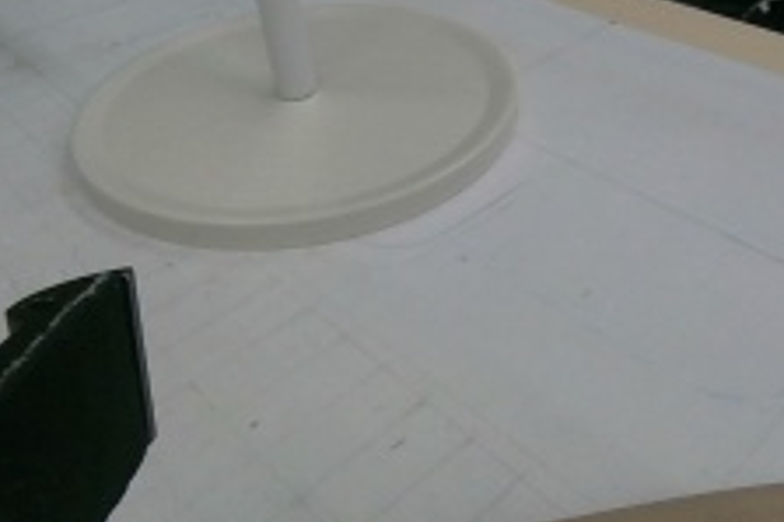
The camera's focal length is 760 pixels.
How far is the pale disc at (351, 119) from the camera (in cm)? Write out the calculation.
Physical span ≈ 19.7 cm
Edge pixels: (81, 171), (517, 88)
Span in pixels = √((517 - 81)² + (171 - 88)²) = 444 px
Depth = focal length × physical span / span in pixels = 760 × 19.7 / 444 = 33.7 cm
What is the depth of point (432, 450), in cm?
21.9
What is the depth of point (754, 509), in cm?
18.0
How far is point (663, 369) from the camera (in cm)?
23.6
